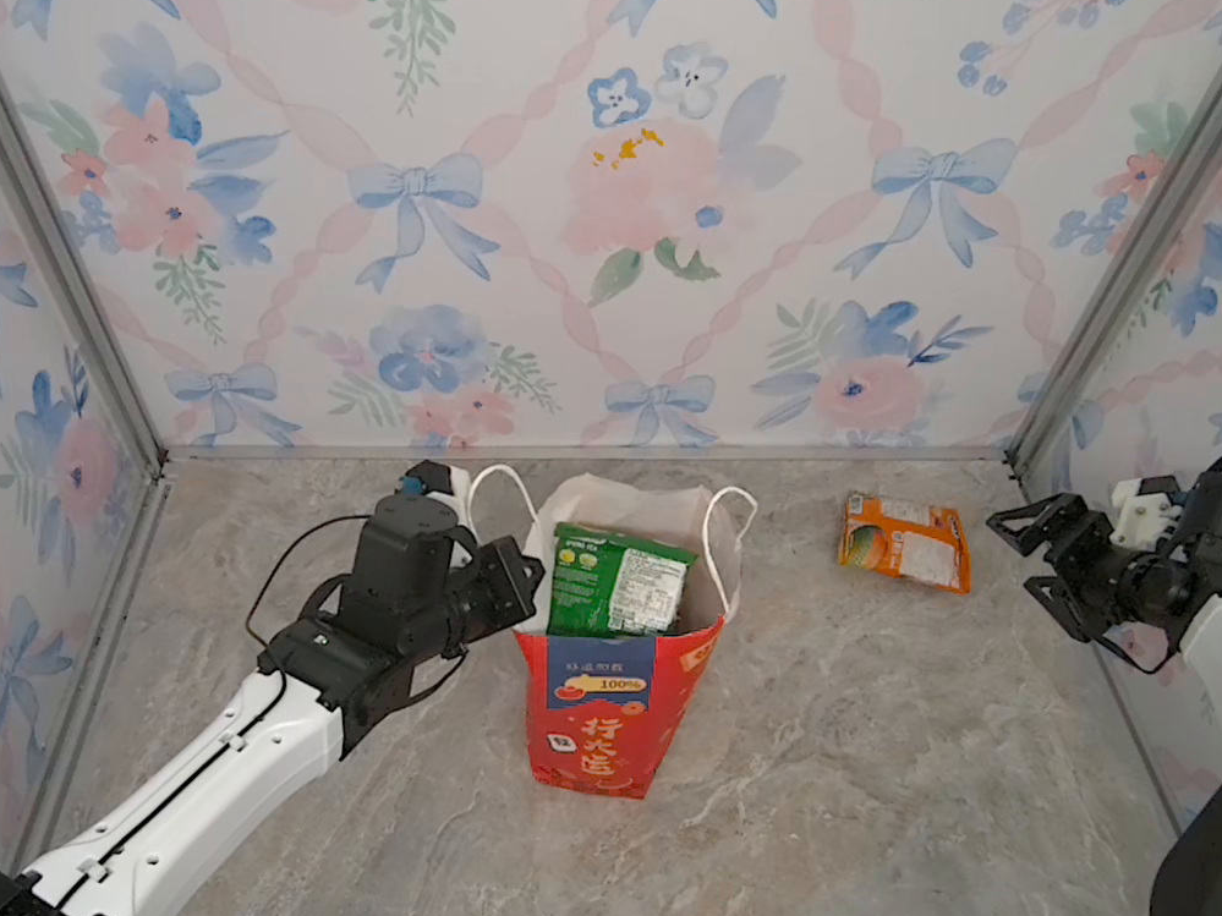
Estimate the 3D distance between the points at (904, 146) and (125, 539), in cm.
103.7
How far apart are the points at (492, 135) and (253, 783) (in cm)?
71.9
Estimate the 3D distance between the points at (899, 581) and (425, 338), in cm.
65.0
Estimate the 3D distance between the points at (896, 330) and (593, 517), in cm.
52.1
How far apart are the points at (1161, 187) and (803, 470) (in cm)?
48.2
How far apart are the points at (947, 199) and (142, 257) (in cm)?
89.7
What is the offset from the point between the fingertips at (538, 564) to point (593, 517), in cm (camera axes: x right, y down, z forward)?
5.3, -4.3, 7.9
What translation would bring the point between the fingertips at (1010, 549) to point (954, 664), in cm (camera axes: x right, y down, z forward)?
1.0, 13.0, 14.2
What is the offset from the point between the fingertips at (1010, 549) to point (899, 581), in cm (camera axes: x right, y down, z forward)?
-2.8, 3.9, 20.2
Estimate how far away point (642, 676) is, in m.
0.774
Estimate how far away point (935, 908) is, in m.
0.860
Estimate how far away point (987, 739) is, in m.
0.970
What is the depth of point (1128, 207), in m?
0.995
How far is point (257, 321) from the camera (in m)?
1.115
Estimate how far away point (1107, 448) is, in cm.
111.6
